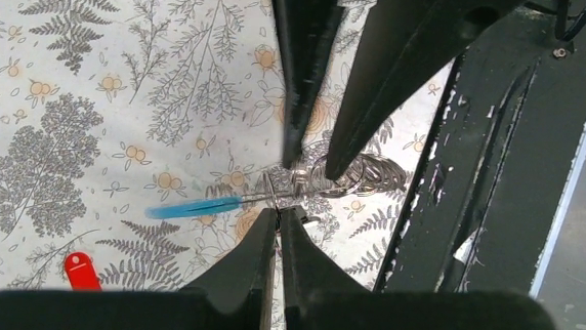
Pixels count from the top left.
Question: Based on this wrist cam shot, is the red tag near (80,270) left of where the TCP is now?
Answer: yes

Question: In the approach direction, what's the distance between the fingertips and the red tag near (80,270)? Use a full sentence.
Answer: The remaining forward travel before the fingers are even with the red tag near (80,270) is 62 mm.

